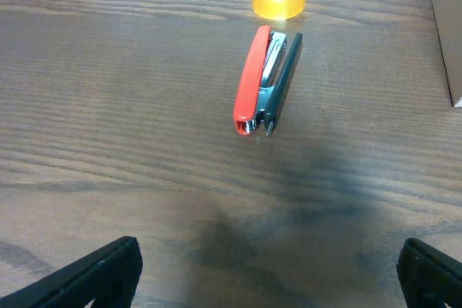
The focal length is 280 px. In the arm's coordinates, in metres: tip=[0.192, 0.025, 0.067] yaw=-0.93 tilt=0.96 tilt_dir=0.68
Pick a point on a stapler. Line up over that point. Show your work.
Stapler: at (260, 94)
Spot straight below the gripper: (271, 275)
Offset right in the picture ≈ -0.008 m
Offset up in the picture ≈ 0.121 m
Picture right, in the arm's axes = (cos(yaw), sin(yaw)) = (cos(-0.93), sin(-0.93)) = (0.598, -0.802)
Picture up, in the arm's axes = (-sin(yaw), cos(yaw)) = (0.802, 0.598)
Move = offset right * picture right + offset up * picture up = -0.008 * (0.598, -0.802) + 0.121 * (0.802, 0.598) = (0.092, 0.079) m
New position = tip + move = (0.192, 0.025) + (0.092, 0.079) = (0.284, 0.104) m
Distance to move = sqrt(0.092^2 + 0.079^2) = 0.121 m
Lined up already (within 0.02 m)? 0.121 >= 0.02, so no
